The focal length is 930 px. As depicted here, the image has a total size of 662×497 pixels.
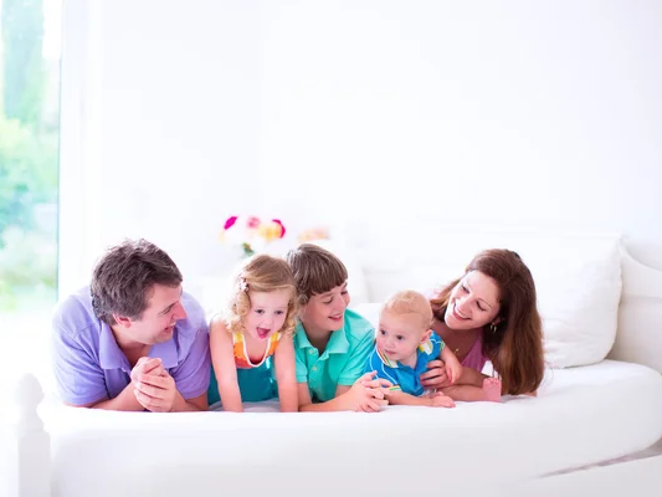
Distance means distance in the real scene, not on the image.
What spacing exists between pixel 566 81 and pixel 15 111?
7.17 feet

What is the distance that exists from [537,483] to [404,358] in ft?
3.77

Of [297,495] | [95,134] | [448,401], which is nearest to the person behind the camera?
[297,495]

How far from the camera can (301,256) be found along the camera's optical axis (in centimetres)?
221

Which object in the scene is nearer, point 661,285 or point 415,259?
point 661,285

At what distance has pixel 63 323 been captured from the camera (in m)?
2.02

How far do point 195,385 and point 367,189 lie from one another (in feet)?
5.58

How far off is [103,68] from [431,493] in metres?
2.52

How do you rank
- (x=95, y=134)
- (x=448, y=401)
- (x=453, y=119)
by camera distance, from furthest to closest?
1. (x=95, y=134)
2. (x=453, y=119)
3. (x=448, y=401)

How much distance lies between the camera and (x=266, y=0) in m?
4.18

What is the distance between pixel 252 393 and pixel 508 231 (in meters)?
1.15

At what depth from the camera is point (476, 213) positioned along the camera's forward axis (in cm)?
315

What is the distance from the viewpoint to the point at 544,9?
9.66 ft

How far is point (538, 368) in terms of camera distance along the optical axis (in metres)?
2.24

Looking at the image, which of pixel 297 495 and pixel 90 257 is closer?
pixel 297 495

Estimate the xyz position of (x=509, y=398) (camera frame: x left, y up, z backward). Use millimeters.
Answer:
(-436, -365, -2264)

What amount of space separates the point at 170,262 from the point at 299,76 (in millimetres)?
2142

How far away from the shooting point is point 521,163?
3.01m

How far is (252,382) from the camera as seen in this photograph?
2226 mm

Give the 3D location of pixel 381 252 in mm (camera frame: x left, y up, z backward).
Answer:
(-187, -16, -3409)

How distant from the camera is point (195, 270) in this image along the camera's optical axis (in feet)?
13.3

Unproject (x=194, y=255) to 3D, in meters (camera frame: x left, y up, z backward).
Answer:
(0.60, -0.03, -4.05)
